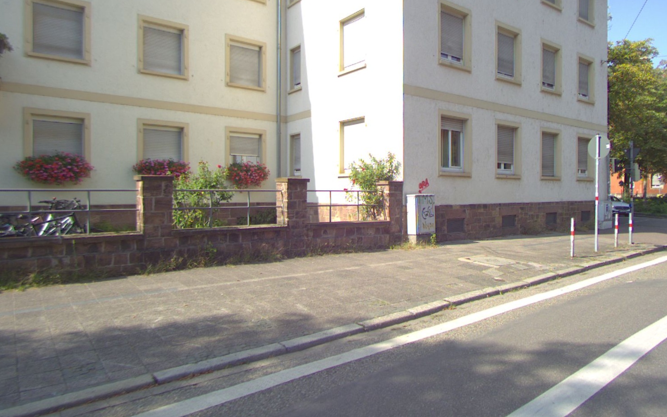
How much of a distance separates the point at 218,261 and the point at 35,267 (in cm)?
286

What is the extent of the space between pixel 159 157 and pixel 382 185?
713 centimetres

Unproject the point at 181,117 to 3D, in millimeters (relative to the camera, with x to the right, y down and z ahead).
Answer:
(-4756, -2751, 13931)

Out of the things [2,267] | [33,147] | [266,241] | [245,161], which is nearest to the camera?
[2,267]

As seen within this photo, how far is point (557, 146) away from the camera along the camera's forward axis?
16190 millimetres

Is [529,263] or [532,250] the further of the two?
[532,250]

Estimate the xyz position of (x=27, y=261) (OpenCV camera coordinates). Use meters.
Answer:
(-4.52, 0.75, 6.71)

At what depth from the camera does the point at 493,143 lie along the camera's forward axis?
13642 millimetres

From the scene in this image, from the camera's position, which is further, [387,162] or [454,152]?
[454,152]

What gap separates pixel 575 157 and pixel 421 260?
10.9 m

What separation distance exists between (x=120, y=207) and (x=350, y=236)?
4.86 meters

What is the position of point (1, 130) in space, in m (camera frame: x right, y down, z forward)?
(-8.39, -1.89, 11.33)

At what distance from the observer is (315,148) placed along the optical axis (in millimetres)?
14687

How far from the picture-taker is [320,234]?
992cm

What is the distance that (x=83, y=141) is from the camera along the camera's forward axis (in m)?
12.4

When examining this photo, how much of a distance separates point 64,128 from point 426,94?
992cm

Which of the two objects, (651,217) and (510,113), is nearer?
(510,113)

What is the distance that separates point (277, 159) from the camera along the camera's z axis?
52.4ft

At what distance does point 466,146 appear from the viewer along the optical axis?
13.0 m

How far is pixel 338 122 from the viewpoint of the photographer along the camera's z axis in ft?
44.5

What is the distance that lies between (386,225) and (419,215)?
908mm

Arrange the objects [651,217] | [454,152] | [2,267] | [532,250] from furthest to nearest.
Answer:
[651,217]
[454,152]
[532,250]
[2,267]

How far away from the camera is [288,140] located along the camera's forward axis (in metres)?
16.0
